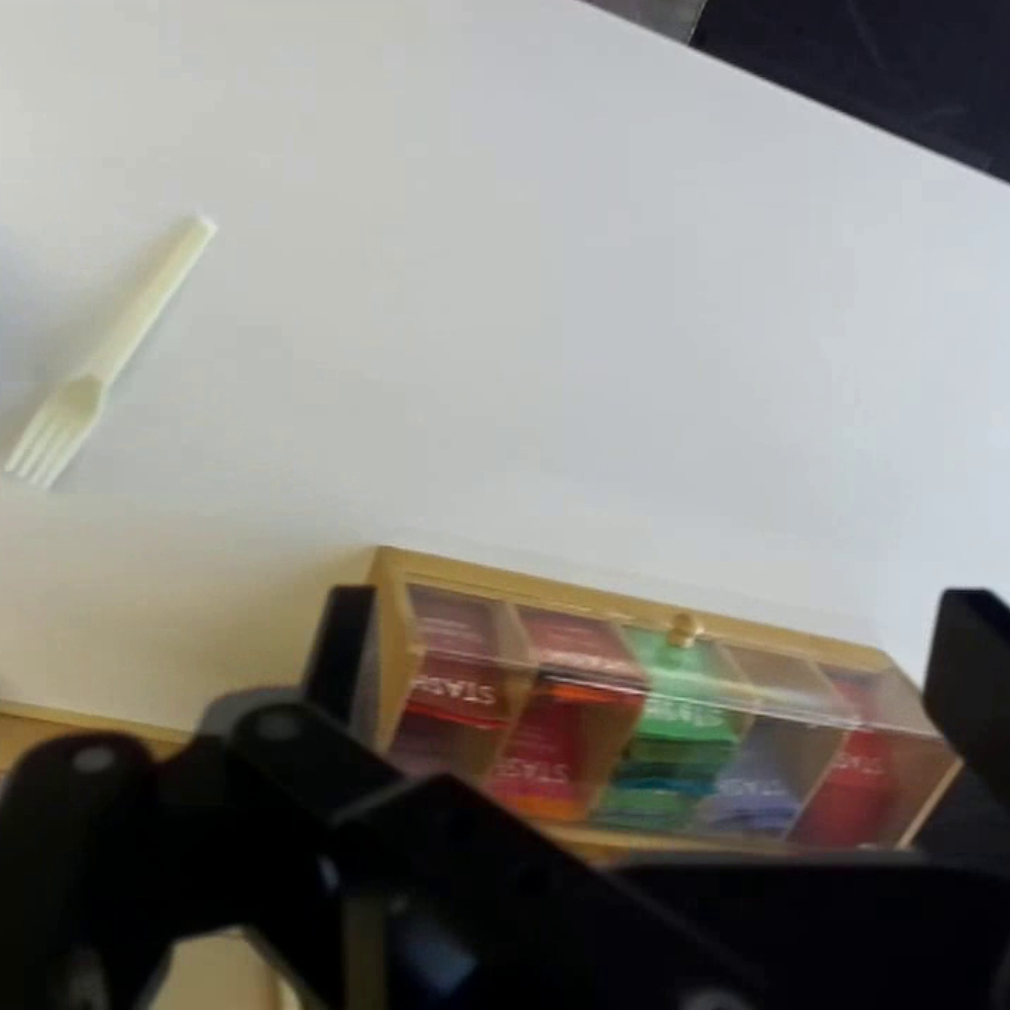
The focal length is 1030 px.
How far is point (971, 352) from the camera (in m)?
0.579
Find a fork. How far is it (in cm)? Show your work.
Location: (117, 344)
Edges: (22, 479), (210, 220)
Span in pixels = √((210 - 22)² + (479 - 220)²) = 320 px
Physical span ≈ 15.4 cm
Depth = focal length · physical span / span in pixels = 1030 · 15.4 / 320 = 49.6 cm
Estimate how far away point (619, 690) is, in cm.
53.5
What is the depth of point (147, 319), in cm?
47.0
